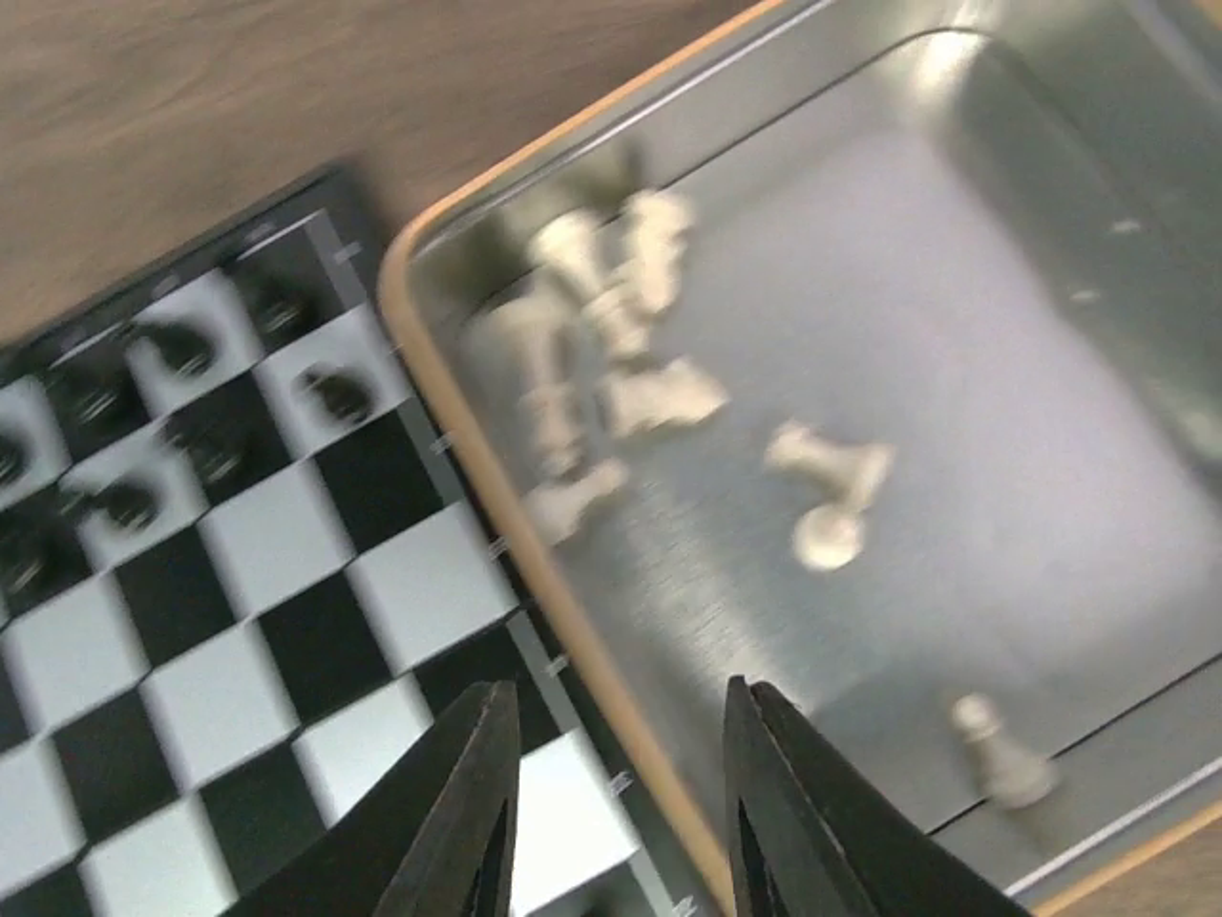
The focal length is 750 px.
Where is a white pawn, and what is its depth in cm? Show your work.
Position in the image: (531, 323)
Edge pixels: (520, 299), (580, 460)
Size in the image = sqrt((580 - 520)**2 + (460 - 299)**2) = 172 px
Real size ~ 4.5 cm
Depth = focal length * real size / size in the image = 750 * 4.5 / 172 = 19.6 cm
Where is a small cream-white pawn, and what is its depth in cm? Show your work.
Position in the image: (562, 247)
Edge pixels: (549, 222), (648, 344)
Size in the image = sqrt((648 - 549)**2 + (344 - 222)**2) = 157 px
Real size ~ 4.1 cm
Depth = focal length * real size / size in the image = 750 * 4.1 / 157 = 19.6 cm
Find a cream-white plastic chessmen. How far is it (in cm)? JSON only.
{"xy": [1016, 778], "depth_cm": 17.1}
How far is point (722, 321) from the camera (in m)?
0.207
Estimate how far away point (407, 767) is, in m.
0.070
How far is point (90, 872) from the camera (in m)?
0.189
